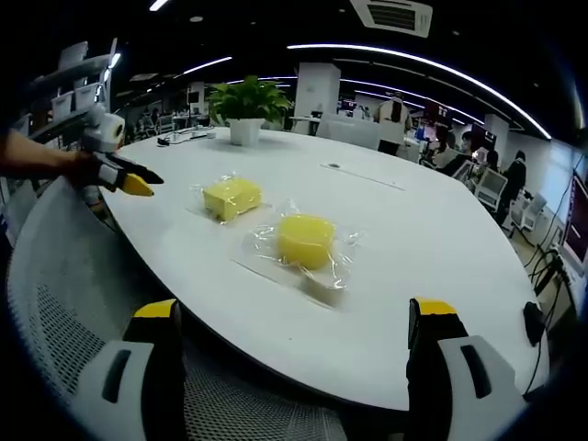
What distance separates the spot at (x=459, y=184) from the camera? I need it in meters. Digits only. 0.767
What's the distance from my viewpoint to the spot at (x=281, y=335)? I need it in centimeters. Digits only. 16.5
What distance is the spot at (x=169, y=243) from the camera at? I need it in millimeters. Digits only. 255
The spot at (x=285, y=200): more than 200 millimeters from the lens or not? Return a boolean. True
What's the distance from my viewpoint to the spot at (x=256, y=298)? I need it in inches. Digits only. 7.9
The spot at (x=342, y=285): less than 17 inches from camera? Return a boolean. True
